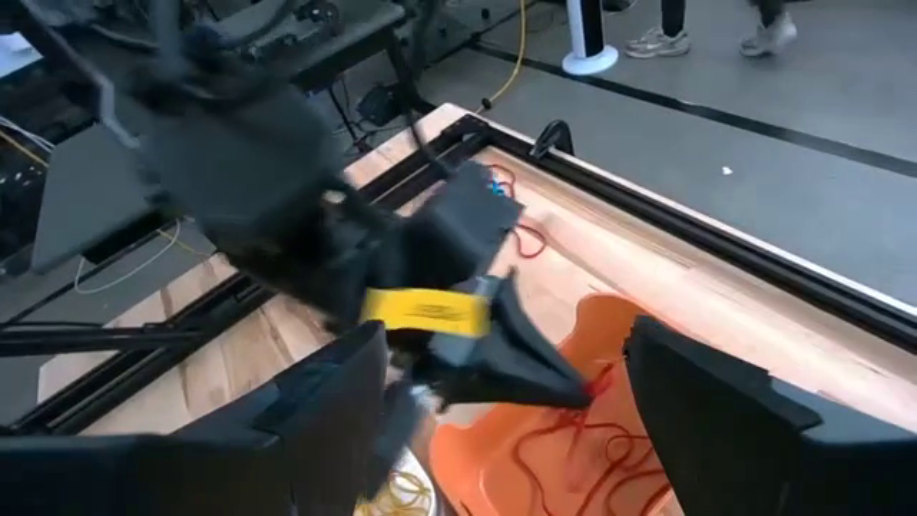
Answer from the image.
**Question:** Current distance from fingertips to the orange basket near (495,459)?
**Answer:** 12.9 in.

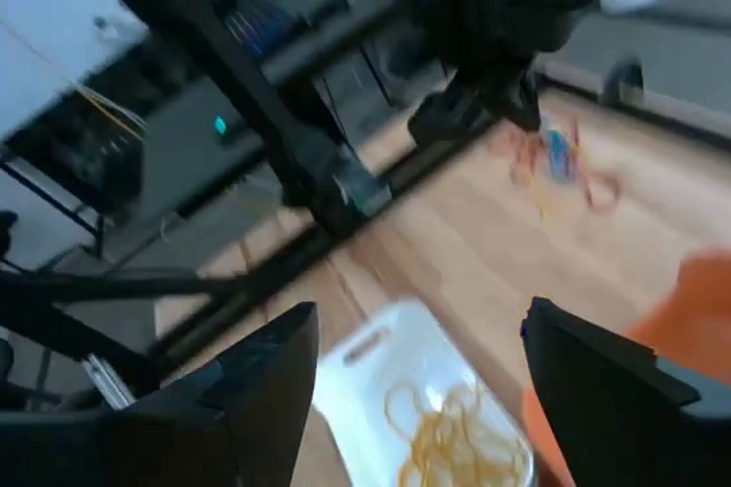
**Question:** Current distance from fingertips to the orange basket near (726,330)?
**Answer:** 14.5 in.

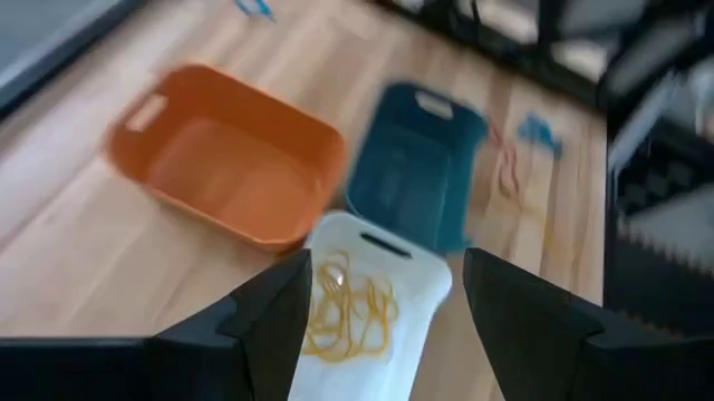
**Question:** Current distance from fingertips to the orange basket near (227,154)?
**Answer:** 14.5 in.

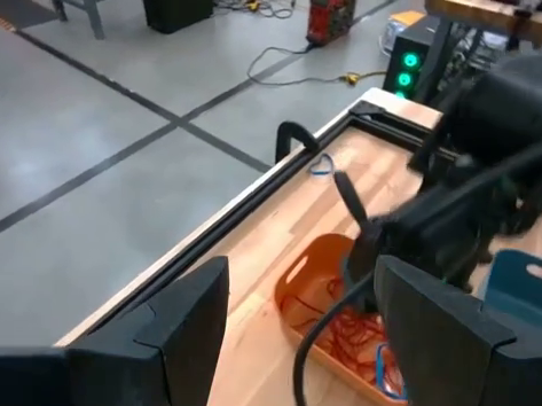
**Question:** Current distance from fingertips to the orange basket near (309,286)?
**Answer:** 16.5 in.

